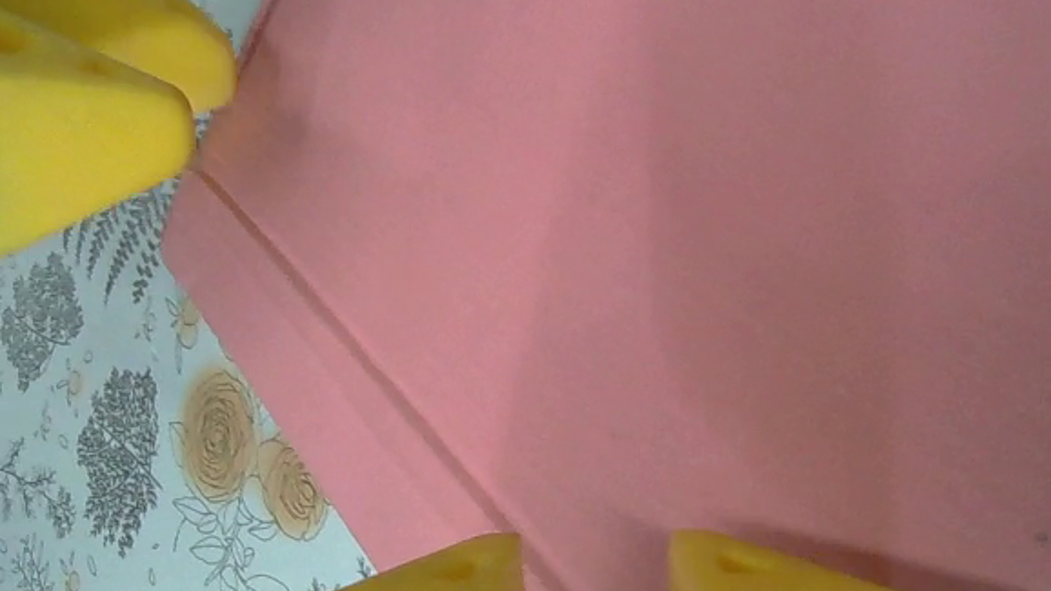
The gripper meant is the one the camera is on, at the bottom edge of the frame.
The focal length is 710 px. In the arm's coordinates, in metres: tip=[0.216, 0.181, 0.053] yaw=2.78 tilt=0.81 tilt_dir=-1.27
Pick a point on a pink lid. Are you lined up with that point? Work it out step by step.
Pink lid: pixel (728, 186)
Spot straight below the gripper: (638, 550)
Offset right in the picture ≈ 0.017 m
Offset up in the picture ≈ 0.052 m
Picture right, in the arm's axes = (cos(yaw), sin(yaw)) = (cos(2.78), sin(2.78)) = (-0.935, 0.354)
Picture up, in the arm's axes = (-sin(yaw), cos(yaw)) = (-0.354, -0.935)
Move = offset right × picture right + offset up × picture up = 0.017 × (-0.935, 0.354) + 0.052 × (-0.354, -0.935) = (-0.034, -0.043) m
Target = tip + move = (0.216, 0.181) + (-0.034, -0.043) = (0.182, 0.138) m
Distance to move = √((-0.034)² + (-0.043)²) = 0.055 m
Lined up (within 0.02 m)? 0.055 ≥ 0.02, so no
